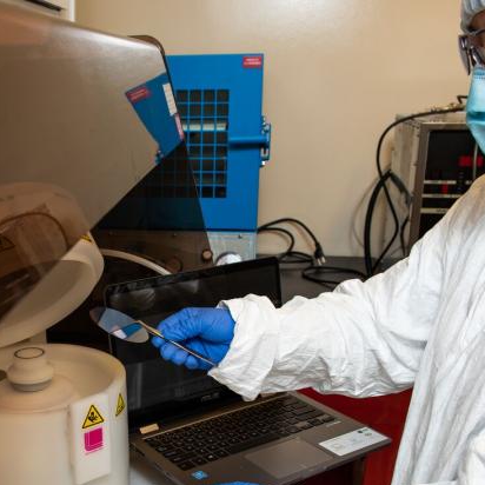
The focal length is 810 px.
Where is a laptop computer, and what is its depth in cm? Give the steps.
Pixel: (211, 409)
Opposite edges: (110, 286), (307, 477)
Apparent span = sqrt((307 - 110)^2 + (477 - 286)^2) = 274 px
Real span: about 43.0 cm
Depth = focal length * real span / apparent span = 810 * 43.0 / 274 = 127.1 cm
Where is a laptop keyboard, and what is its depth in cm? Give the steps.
Pixel: (236, 432)
Opposite edges: (158, 451), (323, 411)
Apparent span = sqrt((323 - 158)^2 + (451 - 411)^2) = 170 px
Real span: about 26.7 cm
Depth = focal length * real span / apparent span = 810 * 26.7 / 170 = 127.2 cm
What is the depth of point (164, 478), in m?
1.18
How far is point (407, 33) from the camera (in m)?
1.97
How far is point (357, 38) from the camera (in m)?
2.00
